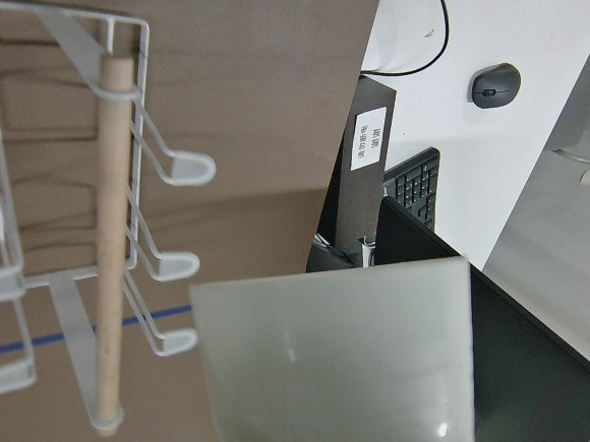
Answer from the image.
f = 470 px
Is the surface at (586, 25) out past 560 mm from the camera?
Yes
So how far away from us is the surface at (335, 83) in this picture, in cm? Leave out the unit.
48.9
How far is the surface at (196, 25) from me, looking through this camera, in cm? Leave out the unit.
38.4
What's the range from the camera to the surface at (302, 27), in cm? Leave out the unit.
43.6
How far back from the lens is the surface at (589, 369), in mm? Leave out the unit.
390
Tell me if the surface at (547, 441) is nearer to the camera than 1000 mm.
Yes
